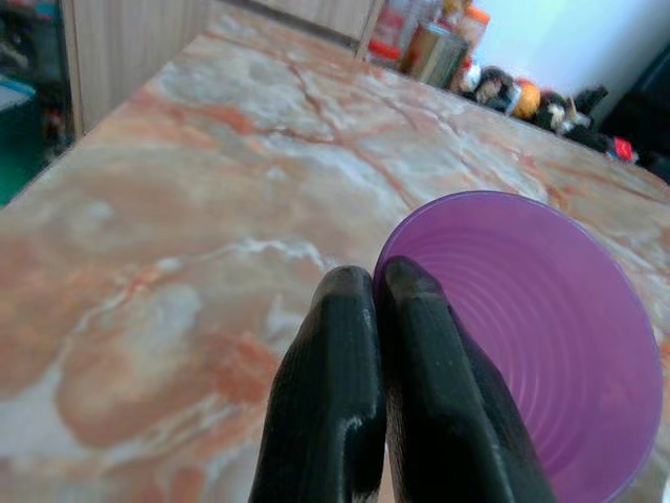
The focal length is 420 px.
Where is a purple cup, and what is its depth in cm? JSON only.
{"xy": [552, 309], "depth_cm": 12.7}
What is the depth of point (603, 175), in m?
0.743
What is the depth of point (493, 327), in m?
0.137
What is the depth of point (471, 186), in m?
0.494
